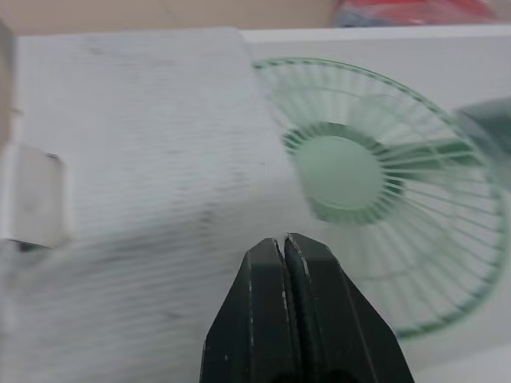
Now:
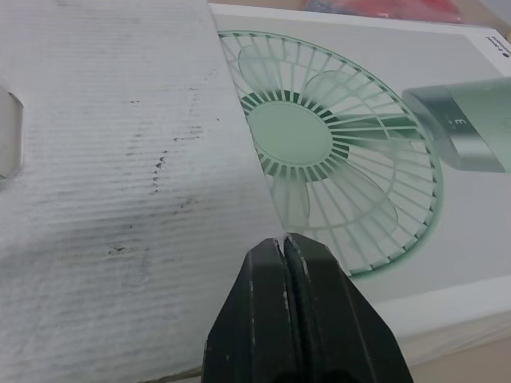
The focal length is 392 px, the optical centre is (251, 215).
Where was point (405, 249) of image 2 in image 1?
[475, 296]
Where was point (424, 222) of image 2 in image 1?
[493, 263]
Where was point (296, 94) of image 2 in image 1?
[341, 126]
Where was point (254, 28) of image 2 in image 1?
[290, 54]
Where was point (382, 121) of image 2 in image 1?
[435, 148]
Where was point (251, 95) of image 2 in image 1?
[294, 132]
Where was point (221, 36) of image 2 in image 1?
[257, 68]
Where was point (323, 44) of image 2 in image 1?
[364, 65]
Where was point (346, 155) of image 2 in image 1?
[400, 191]
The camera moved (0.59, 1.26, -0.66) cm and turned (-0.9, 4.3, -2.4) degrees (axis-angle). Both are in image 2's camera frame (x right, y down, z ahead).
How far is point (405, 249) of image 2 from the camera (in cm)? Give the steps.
Same point in image 1: (475, 296)
Lens distortion: small
With the camera's turn undone = (475, 296) rotated by (0.9, -4.3, 2.4) degrees = (434, 295)
Disparity in y = 295 - 249 = 46 px
Pixels from centre = 295 - 215 = 80 px
Depth = (focal length * move down - pixels from centre * move ahead) / disparity = (392 * 1.26 - 80 * (-0.66)) / 46 = (493.92 - (-52.8)) / 46 = 546.72 / 46 = 11.9 cm
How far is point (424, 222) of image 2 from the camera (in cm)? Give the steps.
Same point in image 1: (493, 263)
Lens distortion: small
With the camera's turn undone = (493, 263) rotated by (0.9, -4.3, 2.4) degrees = (452, 264)
Disparity in y = 264 - 222 = 42 px
Pixels from centre = 264 - 215 = 49 px
Depth = (focal length * move down - pixels from centre * move ahead) / disparity = (392 * 1.26 - 49 * (-0.66)) / 42 = (493.92 - (-32.34)) / 42 = 526.26 / 42 = 12.5 cm
